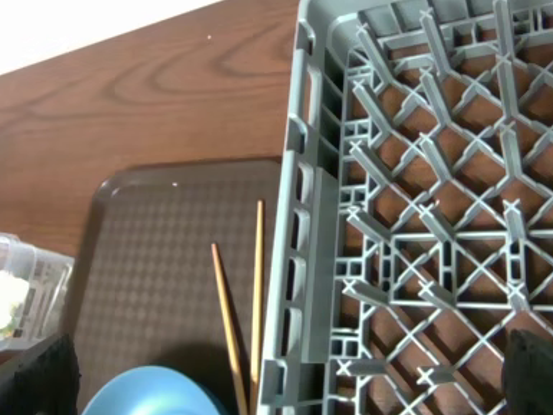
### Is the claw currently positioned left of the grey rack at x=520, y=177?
yep

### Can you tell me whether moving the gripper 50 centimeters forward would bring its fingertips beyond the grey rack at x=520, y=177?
yep

